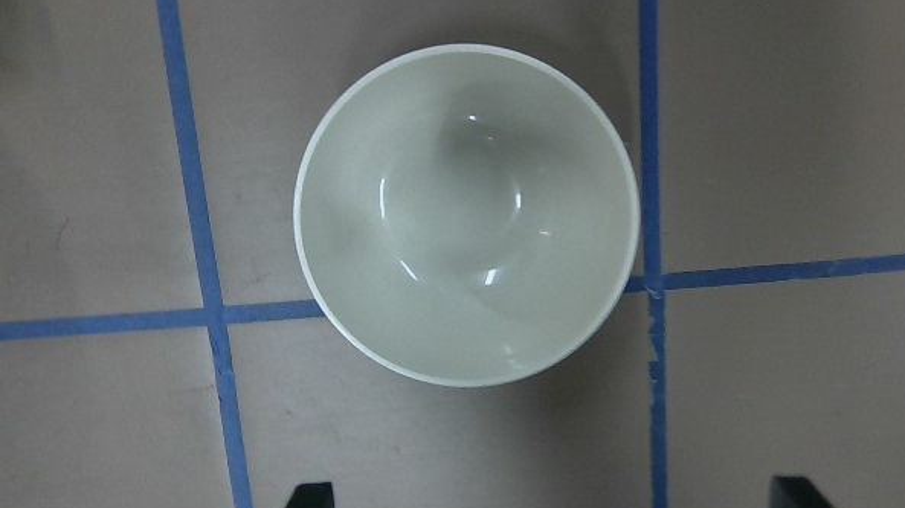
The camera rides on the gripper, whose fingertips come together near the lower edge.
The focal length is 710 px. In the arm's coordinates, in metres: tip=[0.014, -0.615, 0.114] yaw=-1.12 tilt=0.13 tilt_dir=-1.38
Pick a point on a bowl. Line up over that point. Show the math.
Bowl: at (469, 215)
Going straight down, the gripper lands at: (479, 323)
Offset right in the picture ≈ -0.003 m
Offset up in the picture ≈ 0.047 m
Picture right, in the arm's axes = (cos(yaw), sin(yaw)) = (cos(-1.12), sin(-1.12)) = (0.436, -0.900)
Picture up, in the arm's axes = (-sin(yaw), cos(yaw)) = (0.900, 0.436)
Move = offset right * picture right + offset up * picture up = -0.003 * (0.436, -0.900) + 0.047 * (0.900, 0.436) = (0.041, 0.023) m
New position = tip + move = (0.014, -0.615) + (0.041, 0.023) = (0.055, -0.592) m
Distance to move = sqrt(0.041^2 + 0.023^2) = 0.047 m
Lined up to begin with (within 0.02 m)? 0.047 >= 0.02, so no
